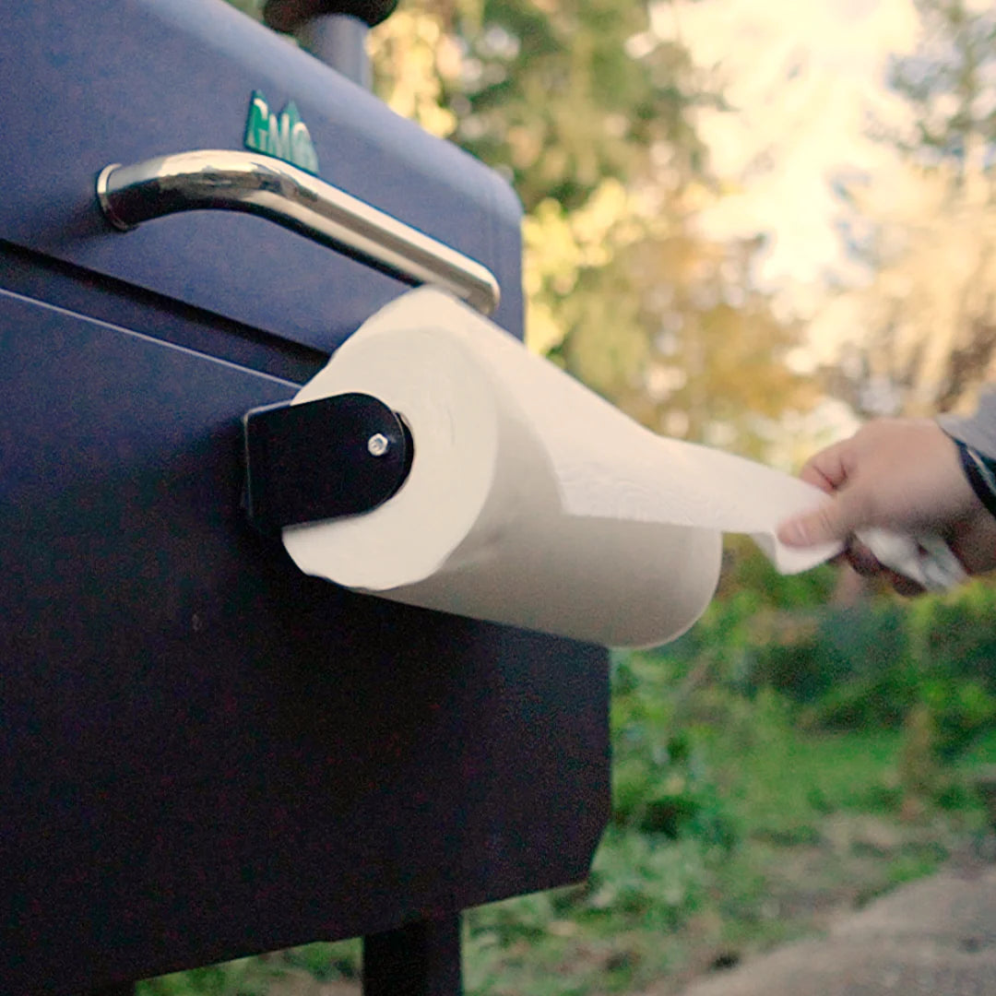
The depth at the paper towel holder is 83.4 cm.
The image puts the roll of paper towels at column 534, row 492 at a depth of 81.7 cm.
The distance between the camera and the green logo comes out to 92.6 cm.
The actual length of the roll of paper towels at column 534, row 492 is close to 27.5 cm.
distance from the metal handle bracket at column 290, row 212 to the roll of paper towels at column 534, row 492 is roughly 19.2 cm
